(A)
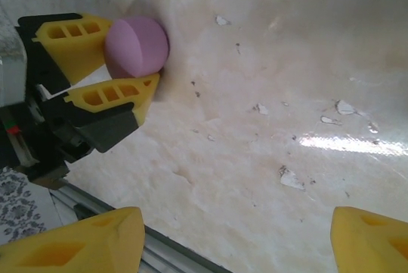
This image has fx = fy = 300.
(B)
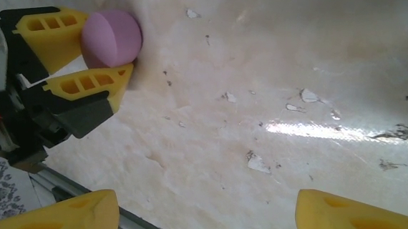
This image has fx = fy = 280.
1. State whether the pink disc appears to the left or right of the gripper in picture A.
left
